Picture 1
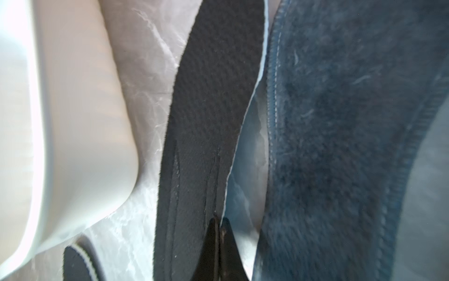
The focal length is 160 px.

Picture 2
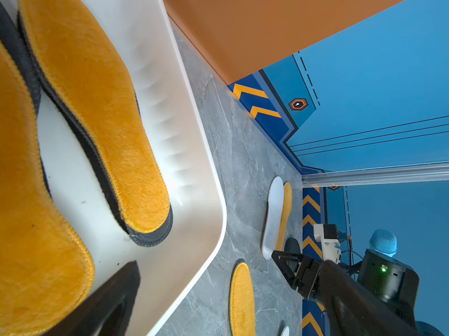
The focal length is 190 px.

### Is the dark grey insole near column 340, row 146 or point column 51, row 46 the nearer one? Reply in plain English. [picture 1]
The dark grey insole near column 340, row 146, by the look of it.

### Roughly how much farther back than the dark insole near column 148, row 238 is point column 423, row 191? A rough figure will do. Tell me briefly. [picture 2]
388 millimetres.

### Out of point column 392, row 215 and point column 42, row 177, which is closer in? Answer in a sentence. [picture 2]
It looks like point column 42, row 177 is nearer.

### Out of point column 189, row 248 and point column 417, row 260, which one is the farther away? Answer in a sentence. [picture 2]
Point column 417, row 260 is the farther one.

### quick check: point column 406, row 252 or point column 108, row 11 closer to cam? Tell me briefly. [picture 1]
point column 406, row 252

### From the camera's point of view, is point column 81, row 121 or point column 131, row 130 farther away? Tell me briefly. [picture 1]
point column 131, row 130

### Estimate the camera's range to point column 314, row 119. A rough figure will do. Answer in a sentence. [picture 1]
The camera is 83 millimetres from point column 314, row 119.

